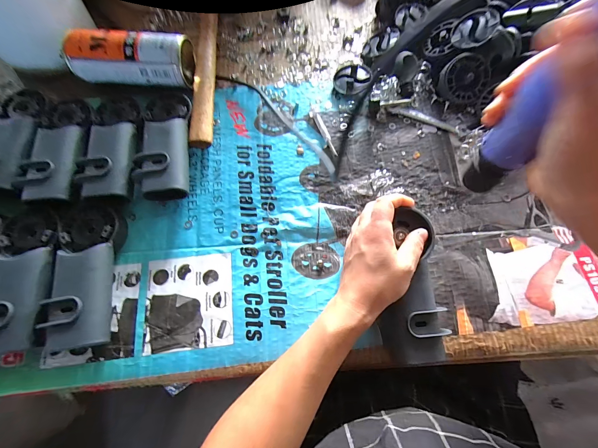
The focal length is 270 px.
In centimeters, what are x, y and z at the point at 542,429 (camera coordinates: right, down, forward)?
(46.1, 39.0, 51.9)

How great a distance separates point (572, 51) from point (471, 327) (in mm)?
276

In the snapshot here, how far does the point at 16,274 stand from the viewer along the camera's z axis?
0.294 m

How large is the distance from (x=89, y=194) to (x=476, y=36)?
0.556 metres

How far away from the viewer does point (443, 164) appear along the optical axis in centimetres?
38.3

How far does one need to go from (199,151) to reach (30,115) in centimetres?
23.3

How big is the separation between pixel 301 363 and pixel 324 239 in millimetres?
153

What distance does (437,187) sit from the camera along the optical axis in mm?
375

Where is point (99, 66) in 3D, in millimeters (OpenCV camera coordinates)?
(-272, -215, 373)

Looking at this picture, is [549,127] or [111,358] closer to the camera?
[549,127]

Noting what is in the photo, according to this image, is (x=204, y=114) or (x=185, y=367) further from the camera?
(x=204, y=114)

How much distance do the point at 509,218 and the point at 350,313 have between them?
27.0 cm

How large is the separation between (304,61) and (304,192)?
0.237 metres

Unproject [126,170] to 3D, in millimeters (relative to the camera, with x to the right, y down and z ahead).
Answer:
(-214, -67, 340)

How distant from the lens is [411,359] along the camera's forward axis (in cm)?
27.4

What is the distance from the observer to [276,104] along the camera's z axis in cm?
40.8

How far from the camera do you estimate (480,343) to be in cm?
31.1

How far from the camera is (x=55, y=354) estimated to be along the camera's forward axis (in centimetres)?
29.4

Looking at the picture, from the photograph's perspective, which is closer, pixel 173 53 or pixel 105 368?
pixel 105 368

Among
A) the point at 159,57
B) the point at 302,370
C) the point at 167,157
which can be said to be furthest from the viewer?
the point at 159,57

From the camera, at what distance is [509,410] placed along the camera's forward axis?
36.7 cm

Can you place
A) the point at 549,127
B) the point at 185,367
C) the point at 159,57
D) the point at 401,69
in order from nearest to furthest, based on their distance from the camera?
1. the point at 549,127
2. the point at 185,367
3. the point at 159,57
4. the point at 401,69

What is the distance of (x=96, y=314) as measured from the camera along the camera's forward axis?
0.290 metres
